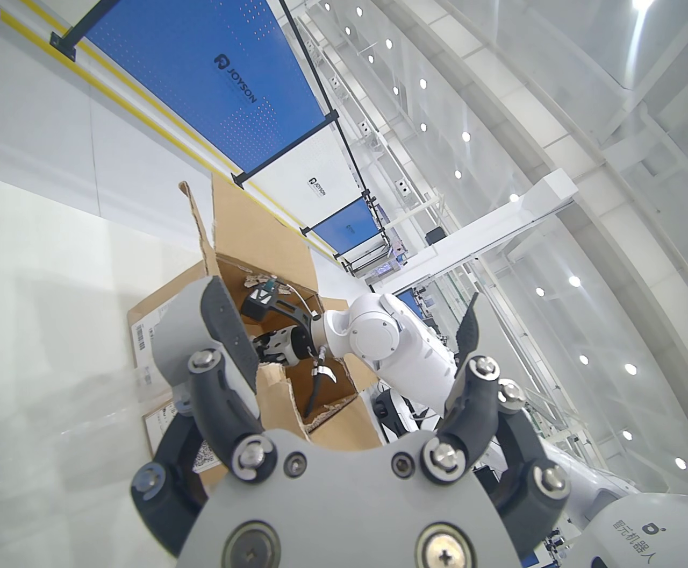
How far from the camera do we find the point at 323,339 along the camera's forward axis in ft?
1.270

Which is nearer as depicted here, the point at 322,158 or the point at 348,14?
the point at 322,158

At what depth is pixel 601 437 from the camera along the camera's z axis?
226.92 inches

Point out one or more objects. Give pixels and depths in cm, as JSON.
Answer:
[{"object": "box", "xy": [258, 242], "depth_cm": 40.5}]

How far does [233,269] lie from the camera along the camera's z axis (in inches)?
14.14

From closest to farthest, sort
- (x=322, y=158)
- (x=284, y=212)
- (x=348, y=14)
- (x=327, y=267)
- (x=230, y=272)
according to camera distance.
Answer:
(x=230, y=272) < (x=322, y=158) < (x=284, y=212) < (x=327, y=267) < (x=348, y=14)

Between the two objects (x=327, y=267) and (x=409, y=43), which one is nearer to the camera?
(x=327, y=267)

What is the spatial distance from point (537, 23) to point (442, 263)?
4817mm

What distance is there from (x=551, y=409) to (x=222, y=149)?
862.3cm

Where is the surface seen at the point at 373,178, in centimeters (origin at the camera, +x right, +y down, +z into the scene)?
(61.0, -277.9, 668.3)

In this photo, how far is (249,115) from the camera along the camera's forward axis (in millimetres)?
1982

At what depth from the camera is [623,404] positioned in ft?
17.512

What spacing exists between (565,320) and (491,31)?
21.950 feet

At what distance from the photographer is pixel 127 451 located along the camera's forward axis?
0.261 metres

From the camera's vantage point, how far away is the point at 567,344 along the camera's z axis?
6249 mm

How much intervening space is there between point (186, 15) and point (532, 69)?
6.318 m

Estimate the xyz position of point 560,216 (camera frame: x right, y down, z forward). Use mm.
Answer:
(4616, -1495, 5433)

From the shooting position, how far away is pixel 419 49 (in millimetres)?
5954
